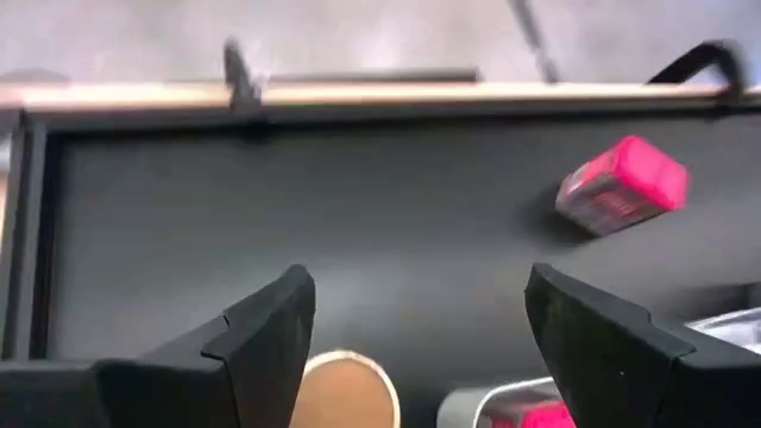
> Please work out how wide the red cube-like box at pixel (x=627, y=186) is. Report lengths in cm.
A grasp on the red cube-like box at pixel (x=627, y=186) requires a jaw opening of about 7.2cm.
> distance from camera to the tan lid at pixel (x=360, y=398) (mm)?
Relative to the camera, the tan lid at pixel (x=360, y=398) sits at a depth of 195mm.
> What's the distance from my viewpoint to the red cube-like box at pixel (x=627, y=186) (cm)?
In this image, the depth of the red cube-like box at pixel (x=627, y=186) is roughly 32.2cm.
